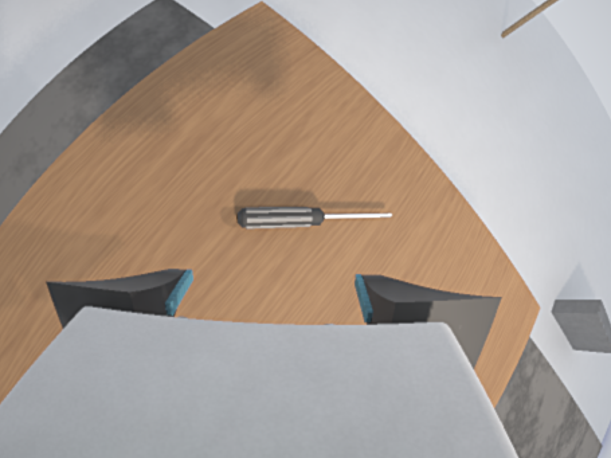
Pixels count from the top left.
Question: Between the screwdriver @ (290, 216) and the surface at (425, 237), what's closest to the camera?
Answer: the screwdriver @ (290, 216)

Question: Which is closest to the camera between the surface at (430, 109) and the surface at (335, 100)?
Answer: the surface at (335, 100)

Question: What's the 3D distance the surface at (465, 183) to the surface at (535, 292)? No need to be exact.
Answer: 86 cm

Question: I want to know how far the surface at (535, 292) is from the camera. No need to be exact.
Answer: 160 cm

